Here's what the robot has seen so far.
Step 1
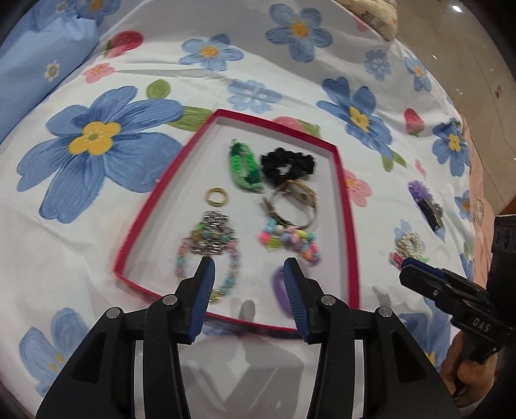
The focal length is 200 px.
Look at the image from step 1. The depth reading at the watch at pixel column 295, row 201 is 245 millimetres.
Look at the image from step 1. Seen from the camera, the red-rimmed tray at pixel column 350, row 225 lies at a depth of 208 millimetres.
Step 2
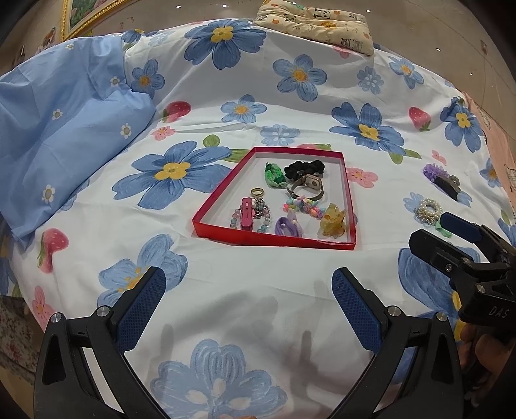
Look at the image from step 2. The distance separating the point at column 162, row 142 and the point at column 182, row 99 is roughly 207 millimetres.
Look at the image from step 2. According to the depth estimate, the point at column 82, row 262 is 205 millimetres from the camera.
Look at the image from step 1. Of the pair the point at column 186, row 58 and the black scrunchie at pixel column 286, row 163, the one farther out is the point at column 186, row 58.
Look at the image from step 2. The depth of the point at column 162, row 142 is 529 millimetres.
